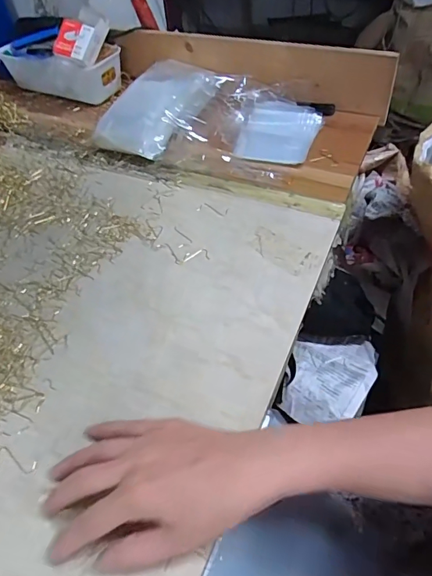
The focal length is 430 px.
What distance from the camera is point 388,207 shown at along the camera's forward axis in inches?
28.27

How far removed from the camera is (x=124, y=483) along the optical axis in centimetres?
28.3

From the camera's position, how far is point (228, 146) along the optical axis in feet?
1.833

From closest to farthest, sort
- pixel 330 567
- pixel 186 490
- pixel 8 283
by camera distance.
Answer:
pixel 186 490 → pixel 330 567 → pixel 8 283

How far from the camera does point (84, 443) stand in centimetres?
34.2

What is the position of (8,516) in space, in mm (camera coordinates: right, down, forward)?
(-150, 164, 317)

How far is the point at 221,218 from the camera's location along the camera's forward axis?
1.597 ft

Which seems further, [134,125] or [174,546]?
[134,125]

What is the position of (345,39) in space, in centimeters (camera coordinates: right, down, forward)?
(74.7, -143.5, 239.5)

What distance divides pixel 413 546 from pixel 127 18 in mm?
855

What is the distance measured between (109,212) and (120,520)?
341 mm

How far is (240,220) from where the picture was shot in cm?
47.9

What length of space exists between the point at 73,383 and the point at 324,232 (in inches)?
11.55

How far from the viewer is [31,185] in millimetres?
558

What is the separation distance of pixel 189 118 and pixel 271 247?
0.230 m

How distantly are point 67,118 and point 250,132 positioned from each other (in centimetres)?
29.4

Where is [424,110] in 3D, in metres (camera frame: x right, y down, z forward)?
(0.804, -0.686, 1.605)

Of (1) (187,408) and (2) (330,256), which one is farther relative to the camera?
(2) (330,256)

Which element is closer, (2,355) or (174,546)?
(174,546)

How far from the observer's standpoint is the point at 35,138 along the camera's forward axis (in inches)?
24.67

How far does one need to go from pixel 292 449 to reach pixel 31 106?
0.672 meters

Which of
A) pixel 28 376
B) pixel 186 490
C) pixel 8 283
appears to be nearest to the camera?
pixel 186 490

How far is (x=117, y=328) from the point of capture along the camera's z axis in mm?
410
